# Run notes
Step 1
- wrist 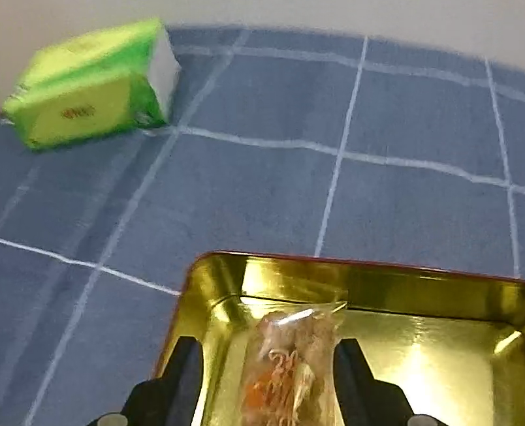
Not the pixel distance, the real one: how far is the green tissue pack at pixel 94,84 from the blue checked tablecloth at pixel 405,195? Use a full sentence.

The green tissue pack at pixel 94,84 and the blue checked tablecloth at pixel 405,195 sit about 23.8 centimeters from each other.

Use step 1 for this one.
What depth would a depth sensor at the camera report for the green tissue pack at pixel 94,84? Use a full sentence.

Looking through the camera, the green tissue pack at pixel 94,84 is about 27.7 centimeters away.

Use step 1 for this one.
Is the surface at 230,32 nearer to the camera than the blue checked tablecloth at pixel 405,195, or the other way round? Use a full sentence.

Between the surface at 230,32 and the blue checked tablecloth at pixel 405,195, the nearer to the camera turns out to be the blue checked tablecloth at pixel 405,195.

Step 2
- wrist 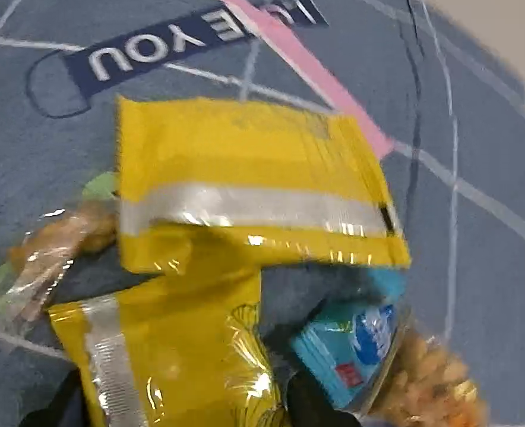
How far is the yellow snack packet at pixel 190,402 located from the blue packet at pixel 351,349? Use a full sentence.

From the yellow snack packet at pixel 190,402 to the blue packet at pixel 351,349 it is 5.8 centimeters.

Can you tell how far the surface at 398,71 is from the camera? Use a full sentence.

The estimated depth of the surface at 398,71 from the camera is 20.0 centimeters.

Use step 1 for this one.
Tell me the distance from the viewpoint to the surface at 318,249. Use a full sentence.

The camera is separated from the surface at 318,249 by 23.2 centimeters.

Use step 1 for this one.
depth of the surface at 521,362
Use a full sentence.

The camera sees the surface at 521,362 at a depth of 16.5 centimeters.

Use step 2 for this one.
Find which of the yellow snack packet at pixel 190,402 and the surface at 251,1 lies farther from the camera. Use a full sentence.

Ranking the yellow snack packet at pixel 190,402 and the surface at 251,1 by depth, the farther comes out as the surface at 251,1.

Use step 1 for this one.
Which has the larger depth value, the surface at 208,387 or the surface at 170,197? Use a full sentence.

Between the surface at 208,387 and the surface at 170,197, the more distant from the lens is the surface at 170,197.

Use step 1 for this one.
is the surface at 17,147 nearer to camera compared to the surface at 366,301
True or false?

False.

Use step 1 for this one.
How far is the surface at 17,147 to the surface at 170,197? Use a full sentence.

The vector from the surface at 17,147 to the surface at 170,197 has a length of 19.8 centimeters.

